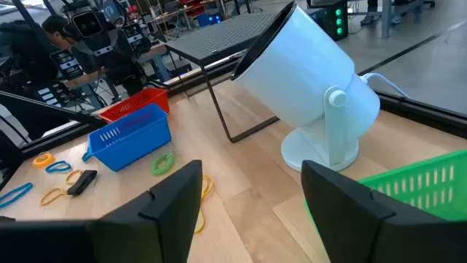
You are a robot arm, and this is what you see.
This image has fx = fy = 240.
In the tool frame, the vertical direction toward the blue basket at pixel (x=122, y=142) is down.
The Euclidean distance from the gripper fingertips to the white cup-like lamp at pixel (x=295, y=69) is 5.9 in.
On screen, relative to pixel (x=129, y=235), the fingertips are higher.
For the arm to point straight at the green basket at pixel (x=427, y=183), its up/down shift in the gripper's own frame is 2.4 in down.
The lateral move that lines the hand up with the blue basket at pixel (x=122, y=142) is 8.3 in left.
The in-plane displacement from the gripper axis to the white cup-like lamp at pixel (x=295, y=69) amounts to 1.9 in right and 1.2 in up.
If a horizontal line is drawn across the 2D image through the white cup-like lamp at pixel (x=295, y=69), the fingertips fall below it.
